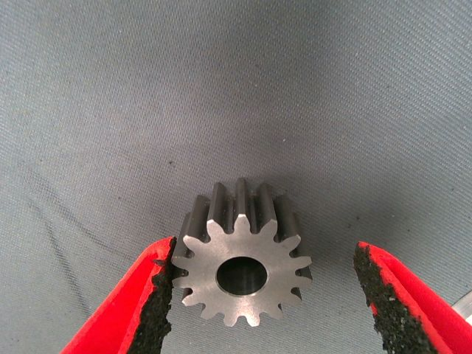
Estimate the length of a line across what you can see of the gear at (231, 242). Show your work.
True span ≈ 4.3 cm
Opposite edges: (213, 190), (259, 319)
Span in pixels = sqrt((259 - 213)^2 + (319 - 190)^2) = 137 px
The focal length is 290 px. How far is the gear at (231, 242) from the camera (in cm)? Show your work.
Depth = focal length * true span / span in pixels = 290 * 4.3 / 137 = 9.1 cm
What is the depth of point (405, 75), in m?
0.088
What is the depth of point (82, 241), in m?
0.112
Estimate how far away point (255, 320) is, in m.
0.090
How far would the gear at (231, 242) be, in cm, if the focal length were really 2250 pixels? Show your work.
Depth = focal length * true span / span in pixels = 2250 * 4.3 / 137 = 70.6 cm
